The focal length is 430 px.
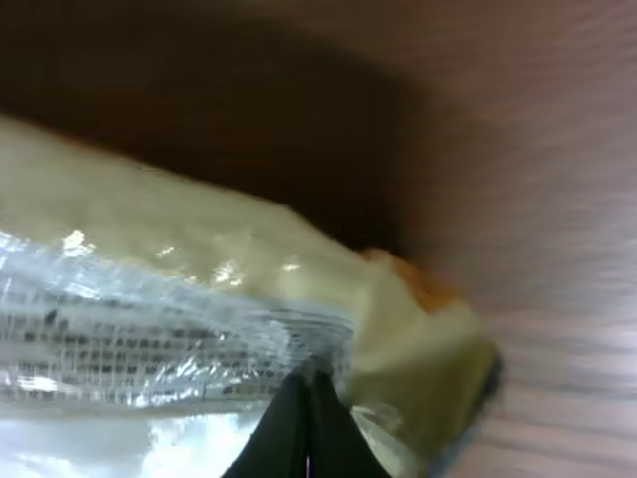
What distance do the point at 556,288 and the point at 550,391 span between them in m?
0.024

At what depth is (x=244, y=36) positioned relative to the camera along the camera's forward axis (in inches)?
2.74

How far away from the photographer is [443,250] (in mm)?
78

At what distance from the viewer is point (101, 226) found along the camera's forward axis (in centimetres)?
8.3

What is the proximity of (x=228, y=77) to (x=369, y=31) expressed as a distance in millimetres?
25

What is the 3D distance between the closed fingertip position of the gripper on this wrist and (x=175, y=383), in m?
0.030

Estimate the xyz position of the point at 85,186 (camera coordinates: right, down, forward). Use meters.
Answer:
(-0.046, -0.010, 0.083)

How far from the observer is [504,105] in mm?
64

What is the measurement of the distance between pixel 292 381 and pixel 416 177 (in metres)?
0.047

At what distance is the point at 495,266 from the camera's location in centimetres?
7.7

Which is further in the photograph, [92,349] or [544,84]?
[92,349]

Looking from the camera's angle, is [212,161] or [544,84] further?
[212,161]

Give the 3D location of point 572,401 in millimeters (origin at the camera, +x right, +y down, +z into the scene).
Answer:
(50, 32, 86)

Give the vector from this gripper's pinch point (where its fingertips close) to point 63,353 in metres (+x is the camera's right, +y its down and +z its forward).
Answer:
(-0.055, -0.009, 0.000)

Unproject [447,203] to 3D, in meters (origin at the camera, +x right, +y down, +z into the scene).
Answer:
(0.022, -0.006, 0.074)

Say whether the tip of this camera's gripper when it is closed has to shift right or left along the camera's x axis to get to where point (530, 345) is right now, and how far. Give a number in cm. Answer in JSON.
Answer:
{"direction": "right", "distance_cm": 4.3}

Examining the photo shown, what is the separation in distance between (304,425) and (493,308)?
4.0cm

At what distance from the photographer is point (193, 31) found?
0.071 meters

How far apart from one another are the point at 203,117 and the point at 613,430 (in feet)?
0.329

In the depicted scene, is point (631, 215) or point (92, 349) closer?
point (631, 215)

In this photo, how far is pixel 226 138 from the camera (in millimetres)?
80

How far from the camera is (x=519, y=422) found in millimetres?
92

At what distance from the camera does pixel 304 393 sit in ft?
0.269
